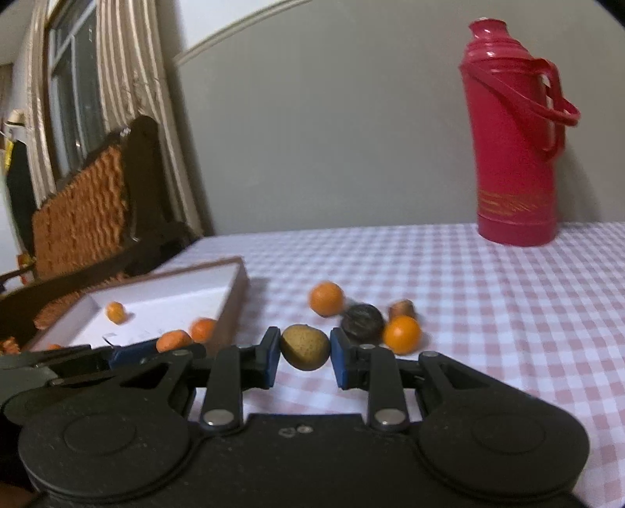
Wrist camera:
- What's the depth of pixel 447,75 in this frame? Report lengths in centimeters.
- 41.1 centimeters
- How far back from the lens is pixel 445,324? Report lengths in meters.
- 0.257 meters
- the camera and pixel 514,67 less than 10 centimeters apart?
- no
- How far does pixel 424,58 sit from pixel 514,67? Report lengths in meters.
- 0.209 meters
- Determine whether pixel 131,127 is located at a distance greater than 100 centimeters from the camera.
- no
